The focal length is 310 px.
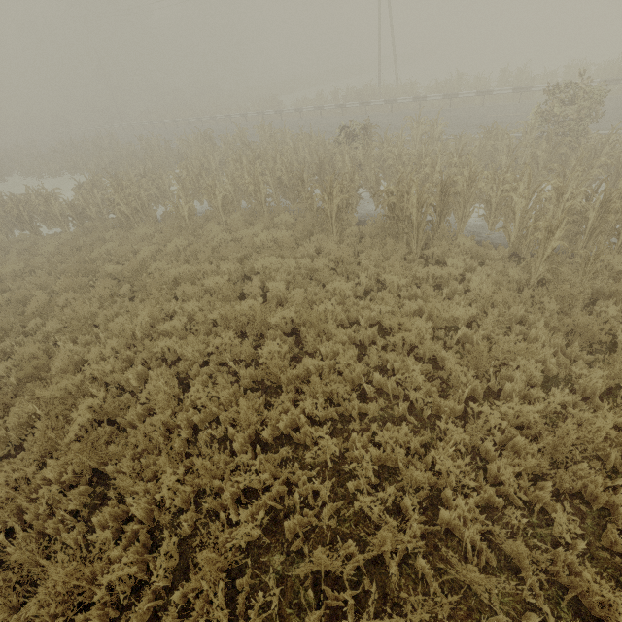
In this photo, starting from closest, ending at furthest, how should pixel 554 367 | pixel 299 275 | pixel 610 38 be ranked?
pixel 554 367, pixel 299 275, pixel 610 38

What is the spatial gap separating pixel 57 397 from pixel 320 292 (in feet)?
18.7

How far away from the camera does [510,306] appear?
6.00m

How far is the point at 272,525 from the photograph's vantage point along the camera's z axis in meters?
4.12

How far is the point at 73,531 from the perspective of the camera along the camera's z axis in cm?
439

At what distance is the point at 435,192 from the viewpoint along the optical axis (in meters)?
10.2

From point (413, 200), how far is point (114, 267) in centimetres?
885

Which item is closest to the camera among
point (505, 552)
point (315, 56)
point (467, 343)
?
point (505, 552)

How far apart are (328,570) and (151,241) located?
11449 millimetres

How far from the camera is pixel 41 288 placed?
388 inches

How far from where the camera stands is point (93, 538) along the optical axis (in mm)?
4082

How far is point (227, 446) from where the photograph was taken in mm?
5070

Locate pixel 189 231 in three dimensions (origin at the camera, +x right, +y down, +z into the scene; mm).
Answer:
(-4430, -2877, 11297)

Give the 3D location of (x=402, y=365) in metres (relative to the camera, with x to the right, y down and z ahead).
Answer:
(1.63, 0.97, 5.50)

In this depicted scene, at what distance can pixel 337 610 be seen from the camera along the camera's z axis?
3.41 metres

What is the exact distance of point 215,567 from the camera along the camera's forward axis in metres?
3.59

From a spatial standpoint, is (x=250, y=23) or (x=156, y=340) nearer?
(x=156, y=340)

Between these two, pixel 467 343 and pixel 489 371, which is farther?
pixel 467 343

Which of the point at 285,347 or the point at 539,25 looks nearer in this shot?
the point at 285,347
